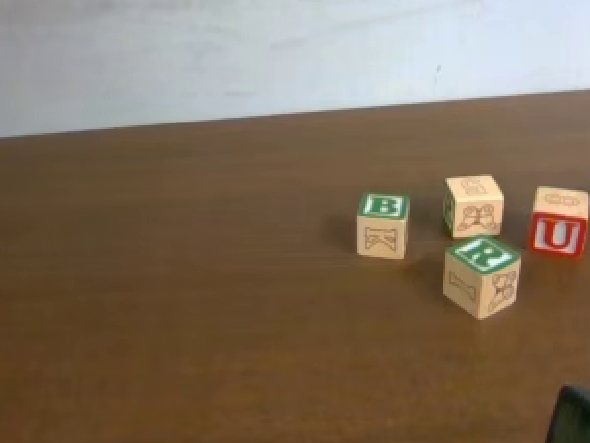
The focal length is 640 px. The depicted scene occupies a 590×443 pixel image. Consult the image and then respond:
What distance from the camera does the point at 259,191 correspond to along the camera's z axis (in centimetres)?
49.8

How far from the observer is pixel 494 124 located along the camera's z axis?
575 mm

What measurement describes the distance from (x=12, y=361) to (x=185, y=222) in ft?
0.523

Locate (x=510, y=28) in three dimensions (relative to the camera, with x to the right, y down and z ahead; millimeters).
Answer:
(194, -176, 589)

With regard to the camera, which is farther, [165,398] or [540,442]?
[165,398]

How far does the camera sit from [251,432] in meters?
0.303

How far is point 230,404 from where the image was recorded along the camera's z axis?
0.317m

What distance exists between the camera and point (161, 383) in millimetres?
332

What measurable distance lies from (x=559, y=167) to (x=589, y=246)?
106 millimetres

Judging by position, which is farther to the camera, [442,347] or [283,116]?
[283,116]

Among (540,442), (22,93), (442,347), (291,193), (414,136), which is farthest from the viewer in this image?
(22,93)

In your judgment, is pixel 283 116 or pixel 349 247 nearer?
pixel 349 247

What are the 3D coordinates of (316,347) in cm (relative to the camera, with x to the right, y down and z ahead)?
(1.1, 6.8, 34.8)

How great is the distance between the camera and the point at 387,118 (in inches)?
23.58

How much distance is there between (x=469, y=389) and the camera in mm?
320

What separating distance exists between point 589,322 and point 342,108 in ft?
1.095

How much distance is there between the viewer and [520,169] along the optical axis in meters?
0.502

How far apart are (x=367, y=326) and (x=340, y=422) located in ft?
0.228

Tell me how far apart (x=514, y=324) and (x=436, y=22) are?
32.7cm

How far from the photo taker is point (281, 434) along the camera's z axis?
11.86 inches

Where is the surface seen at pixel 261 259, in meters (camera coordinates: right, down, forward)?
(-0.023, 0.025, 0.420)

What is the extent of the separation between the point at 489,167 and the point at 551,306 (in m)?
0.167

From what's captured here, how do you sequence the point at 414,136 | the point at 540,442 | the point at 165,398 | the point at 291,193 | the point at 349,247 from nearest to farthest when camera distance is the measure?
the point at 540,442 → the point at 165,398 → the point at 349,247 → the point at 291,193 → the point at 414,136
